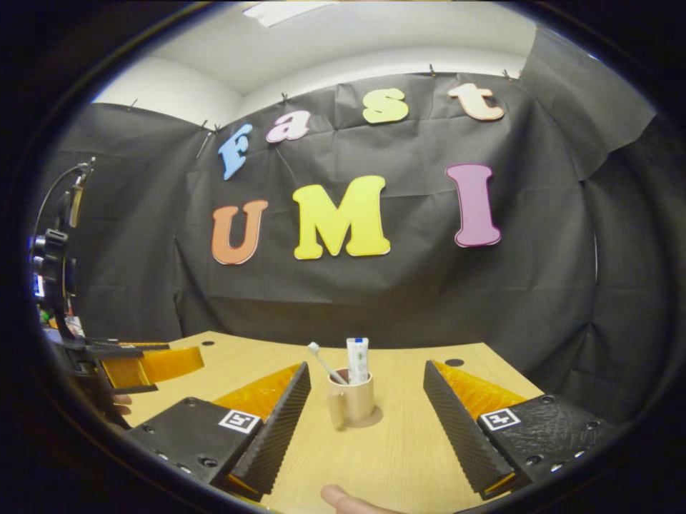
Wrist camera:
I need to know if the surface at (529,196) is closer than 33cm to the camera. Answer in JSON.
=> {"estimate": false}
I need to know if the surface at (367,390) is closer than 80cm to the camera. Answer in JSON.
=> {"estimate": true}
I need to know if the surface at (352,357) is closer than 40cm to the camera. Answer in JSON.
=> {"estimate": true}
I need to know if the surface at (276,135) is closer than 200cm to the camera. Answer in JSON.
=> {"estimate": true}
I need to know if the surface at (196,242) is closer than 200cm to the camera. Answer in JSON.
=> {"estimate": true}
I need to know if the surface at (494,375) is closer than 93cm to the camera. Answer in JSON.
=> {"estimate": true}
